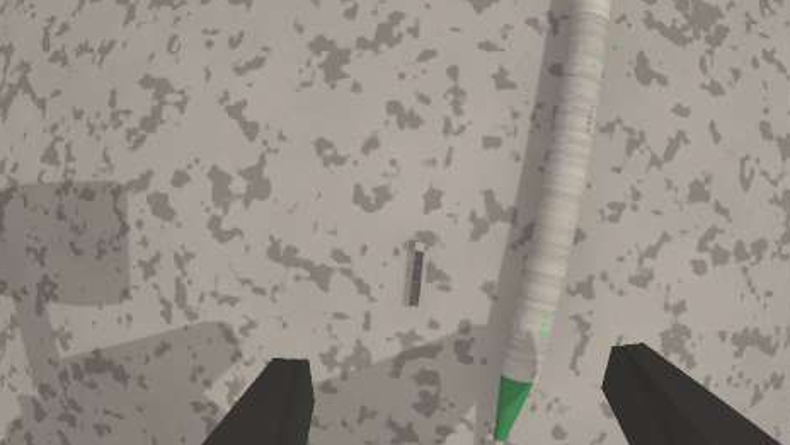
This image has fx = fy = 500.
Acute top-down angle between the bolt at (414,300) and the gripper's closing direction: 83°
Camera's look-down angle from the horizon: 85°
